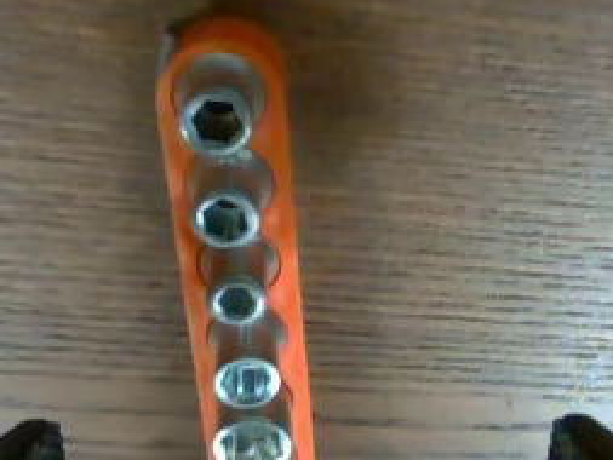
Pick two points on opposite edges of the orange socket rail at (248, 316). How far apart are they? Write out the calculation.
True size ≈ 1.6 cm
Edge pixels: (190, 321), (301, 312)
Size in pixels = √((301 - 190)² + (321 - 312)²) = 111 px
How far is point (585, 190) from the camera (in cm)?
12.0
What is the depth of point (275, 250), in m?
0.108
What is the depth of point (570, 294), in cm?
12.8
